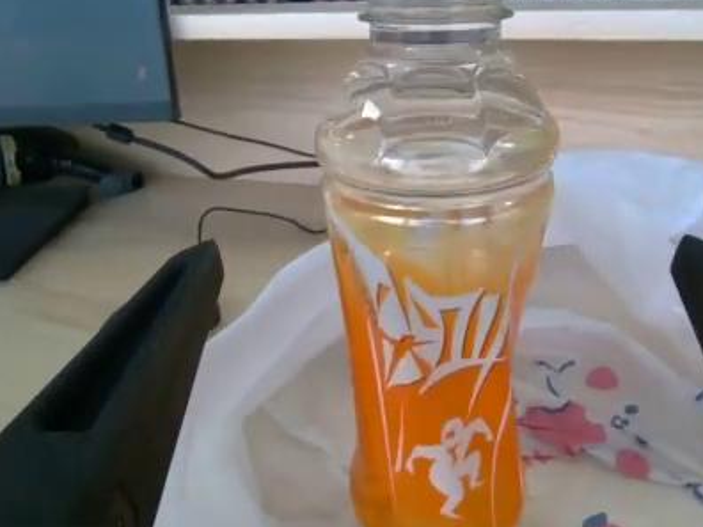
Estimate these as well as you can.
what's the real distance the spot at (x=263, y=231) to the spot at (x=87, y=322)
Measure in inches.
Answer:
6.3 in.
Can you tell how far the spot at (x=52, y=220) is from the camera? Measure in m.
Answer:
0.524 m.
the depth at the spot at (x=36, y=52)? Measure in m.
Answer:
0.439 m.
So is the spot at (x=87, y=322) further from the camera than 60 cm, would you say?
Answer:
No.
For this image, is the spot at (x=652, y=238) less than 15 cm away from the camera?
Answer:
No.
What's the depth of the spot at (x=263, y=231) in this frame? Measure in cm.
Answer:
50.9 cm.
